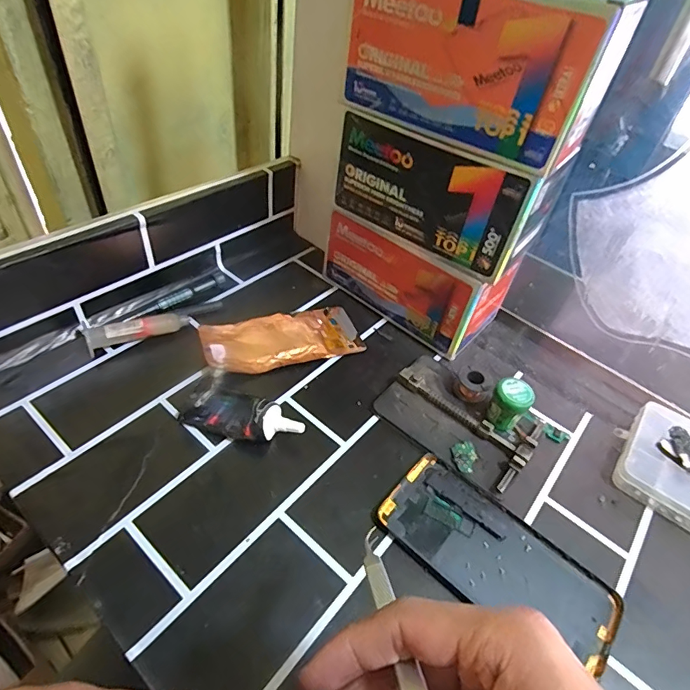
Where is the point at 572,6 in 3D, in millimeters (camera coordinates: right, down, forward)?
(127, -189, 253)

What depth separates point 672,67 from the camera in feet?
1.056

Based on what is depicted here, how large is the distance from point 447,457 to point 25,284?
0.363 metres

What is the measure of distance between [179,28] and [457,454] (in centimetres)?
79.9

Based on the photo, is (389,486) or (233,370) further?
(233,370)

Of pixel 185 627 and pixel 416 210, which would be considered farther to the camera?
pixel 416 210

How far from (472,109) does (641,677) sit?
1.246 ft

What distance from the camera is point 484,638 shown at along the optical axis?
0.473ft

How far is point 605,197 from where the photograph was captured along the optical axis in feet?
1.259

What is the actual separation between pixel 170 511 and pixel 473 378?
267mm

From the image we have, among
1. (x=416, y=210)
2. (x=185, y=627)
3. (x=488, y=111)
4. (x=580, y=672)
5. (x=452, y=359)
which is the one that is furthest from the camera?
(x=452, y=359)

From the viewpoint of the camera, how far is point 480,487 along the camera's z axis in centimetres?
35.0

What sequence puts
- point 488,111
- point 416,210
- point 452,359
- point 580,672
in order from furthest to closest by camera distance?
point 452,359 → point 416,210 → point 488,111 → point 580,672

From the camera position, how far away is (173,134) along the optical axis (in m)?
0.824

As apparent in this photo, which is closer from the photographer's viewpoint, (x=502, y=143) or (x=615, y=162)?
(x=502, y=143)

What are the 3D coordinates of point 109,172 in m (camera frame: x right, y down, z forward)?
(-0.365, -0.268, 0.702)

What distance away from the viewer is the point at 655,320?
1.312ft

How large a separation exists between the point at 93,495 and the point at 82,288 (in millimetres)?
183

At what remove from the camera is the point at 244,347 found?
1.389 feet

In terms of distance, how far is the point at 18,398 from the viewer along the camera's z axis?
0.356 metres

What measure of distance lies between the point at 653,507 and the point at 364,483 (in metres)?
0.234

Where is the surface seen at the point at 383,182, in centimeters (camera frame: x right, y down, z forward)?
(3.3, -13.9, 38.8)

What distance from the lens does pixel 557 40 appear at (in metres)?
0.265
